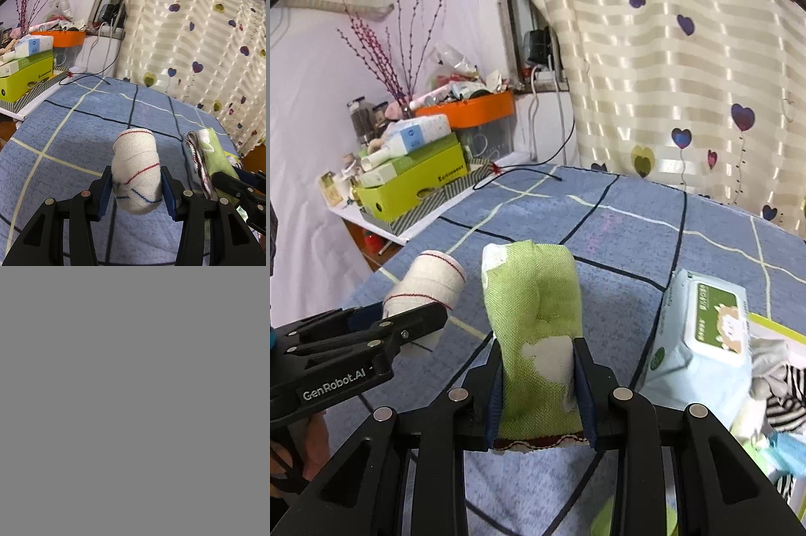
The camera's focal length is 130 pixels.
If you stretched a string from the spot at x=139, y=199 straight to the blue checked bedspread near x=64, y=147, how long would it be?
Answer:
206 millimetres or so.
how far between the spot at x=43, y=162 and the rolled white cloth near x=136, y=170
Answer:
Roughly 200 millimetres in a straight line.
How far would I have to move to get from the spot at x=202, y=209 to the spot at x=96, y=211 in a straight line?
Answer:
Approximately 65 millimetres.
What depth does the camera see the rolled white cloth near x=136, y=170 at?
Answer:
I'd say 94 millimetres.
